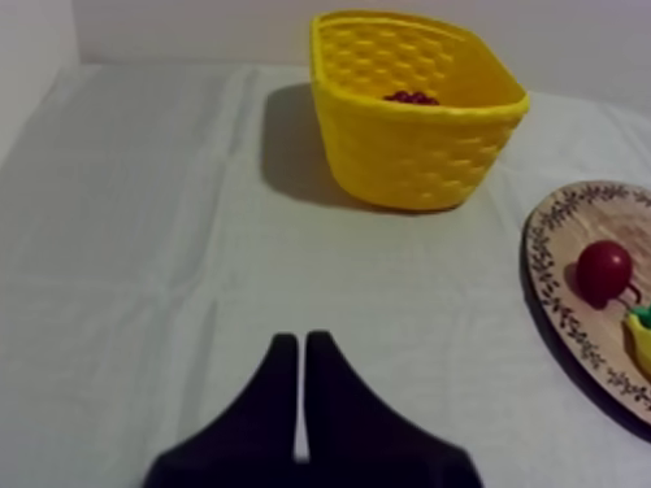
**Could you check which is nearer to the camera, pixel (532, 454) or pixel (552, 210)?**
pixel (532, 454)

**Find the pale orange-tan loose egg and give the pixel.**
not in frame

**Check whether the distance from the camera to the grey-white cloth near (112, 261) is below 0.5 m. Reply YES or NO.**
YES

